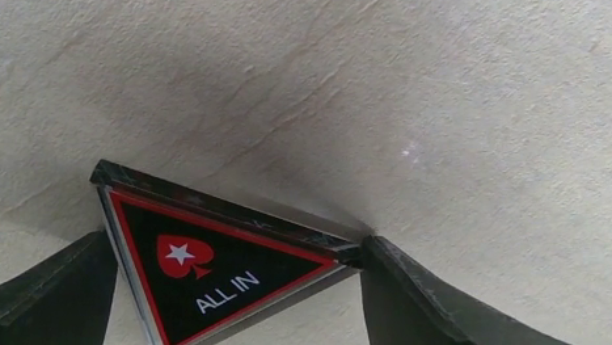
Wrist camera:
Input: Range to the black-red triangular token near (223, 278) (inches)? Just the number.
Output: 5.8
